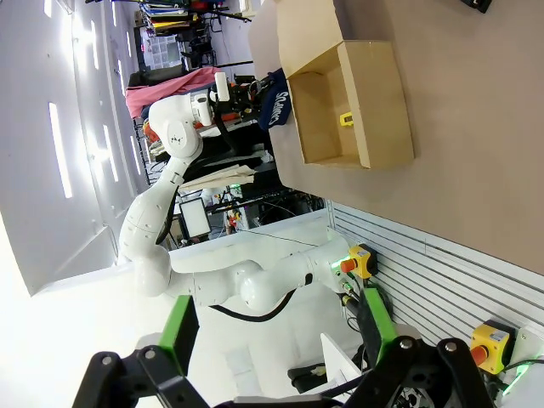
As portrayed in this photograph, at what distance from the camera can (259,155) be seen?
2.16 meters

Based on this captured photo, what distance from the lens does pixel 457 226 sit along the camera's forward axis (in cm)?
37.1

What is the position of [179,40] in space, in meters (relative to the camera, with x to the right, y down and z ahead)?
(-1.928, -3.518, 5.513)

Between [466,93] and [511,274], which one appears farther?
[511,274]

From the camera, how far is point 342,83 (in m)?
0.56

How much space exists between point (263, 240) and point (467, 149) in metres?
1.66

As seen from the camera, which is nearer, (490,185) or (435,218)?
(490,185)

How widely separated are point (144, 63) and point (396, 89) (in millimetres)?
6956

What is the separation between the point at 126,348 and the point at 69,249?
1398 millimetres

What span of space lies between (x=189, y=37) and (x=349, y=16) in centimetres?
622.8

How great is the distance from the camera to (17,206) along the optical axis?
1809 mm

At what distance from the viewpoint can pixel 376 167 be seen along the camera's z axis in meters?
0.40

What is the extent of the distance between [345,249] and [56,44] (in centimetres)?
413.1

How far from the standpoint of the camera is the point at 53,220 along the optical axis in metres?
2.40

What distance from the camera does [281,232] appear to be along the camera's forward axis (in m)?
1.97

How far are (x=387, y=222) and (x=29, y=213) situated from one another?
102.49 inches

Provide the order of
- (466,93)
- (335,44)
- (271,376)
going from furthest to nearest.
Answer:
(271,376) → (335,44) → (466,93)

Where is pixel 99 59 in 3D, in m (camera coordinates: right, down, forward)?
(-3.285, -2.868, 4.702)

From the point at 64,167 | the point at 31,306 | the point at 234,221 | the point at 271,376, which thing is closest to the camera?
the point at 31,306

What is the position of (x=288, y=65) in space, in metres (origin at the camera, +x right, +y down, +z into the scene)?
(0.031, -0.284, 0.557)

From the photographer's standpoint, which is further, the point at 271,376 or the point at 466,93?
the point at 271,376

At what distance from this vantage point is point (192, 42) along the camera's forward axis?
5581mm

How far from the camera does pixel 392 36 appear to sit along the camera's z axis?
1.234 ft
